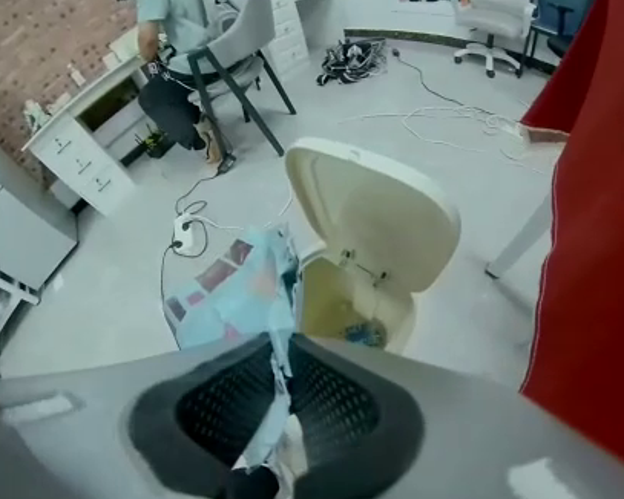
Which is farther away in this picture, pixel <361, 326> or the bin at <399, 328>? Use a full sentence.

Out of pixel <361, 326> and the bin at <399, 328>, the one further from the camera is pixel <361, 326>.

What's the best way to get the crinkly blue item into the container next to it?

Move it over the opening, then release

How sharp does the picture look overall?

Rather soft and slightly blurry

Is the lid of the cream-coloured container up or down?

Up, it's open

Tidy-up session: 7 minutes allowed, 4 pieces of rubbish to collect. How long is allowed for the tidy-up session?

The tidy-up session is allowed 7 minutes.

